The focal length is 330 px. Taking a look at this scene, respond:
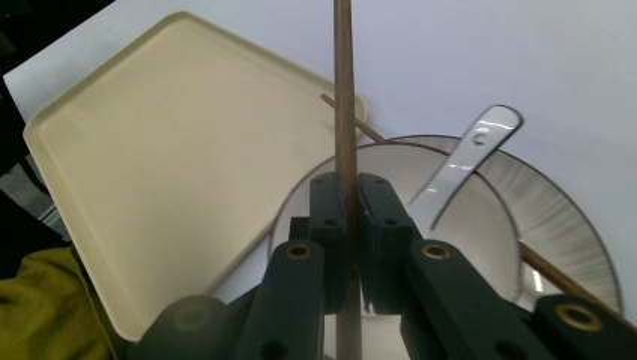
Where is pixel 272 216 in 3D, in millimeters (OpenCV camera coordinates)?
(-36, 30, 260)

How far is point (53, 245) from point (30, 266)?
0.161m

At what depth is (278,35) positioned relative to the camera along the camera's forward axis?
38.6 cm

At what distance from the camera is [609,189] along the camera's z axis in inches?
8.16

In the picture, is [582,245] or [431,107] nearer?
[582,245]

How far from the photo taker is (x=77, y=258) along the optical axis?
381 millimetres

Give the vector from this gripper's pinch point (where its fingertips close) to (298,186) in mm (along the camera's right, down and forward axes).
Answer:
(-20, -3, 72)

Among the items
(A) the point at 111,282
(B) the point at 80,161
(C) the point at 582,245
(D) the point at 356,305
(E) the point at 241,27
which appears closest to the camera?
(D) the point at 356,305

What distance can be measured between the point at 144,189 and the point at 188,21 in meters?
0.273

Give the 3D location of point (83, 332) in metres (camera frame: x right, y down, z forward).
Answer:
(-0.231, 0.151, 0.319)

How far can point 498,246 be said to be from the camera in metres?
0.142

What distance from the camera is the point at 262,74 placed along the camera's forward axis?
35.3 centimetres

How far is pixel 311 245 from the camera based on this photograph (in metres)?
0.077

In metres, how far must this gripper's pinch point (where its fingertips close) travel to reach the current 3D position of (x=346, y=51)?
0.071

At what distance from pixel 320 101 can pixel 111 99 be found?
284 mm

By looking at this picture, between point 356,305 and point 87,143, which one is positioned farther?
point 87,143

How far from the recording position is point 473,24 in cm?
31.1

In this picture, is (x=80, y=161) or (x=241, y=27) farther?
(x=241, y=27)

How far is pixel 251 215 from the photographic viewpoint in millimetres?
266

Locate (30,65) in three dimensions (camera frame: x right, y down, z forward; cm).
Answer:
(-47.1, -18.8, 53.3)

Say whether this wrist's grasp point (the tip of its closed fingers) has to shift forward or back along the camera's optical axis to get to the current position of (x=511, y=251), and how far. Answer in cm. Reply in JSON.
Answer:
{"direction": "forward", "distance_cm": 2.5}

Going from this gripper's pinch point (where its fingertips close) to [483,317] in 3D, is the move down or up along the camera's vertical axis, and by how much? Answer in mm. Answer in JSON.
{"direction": "down", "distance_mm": 17}

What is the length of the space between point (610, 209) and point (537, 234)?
0.055 m

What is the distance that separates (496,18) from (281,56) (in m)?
0.213

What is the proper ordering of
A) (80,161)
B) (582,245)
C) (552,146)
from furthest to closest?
(80,161), (552,146), (582,245)

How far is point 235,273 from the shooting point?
0.809ft

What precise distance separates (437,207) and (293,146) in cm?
15.7
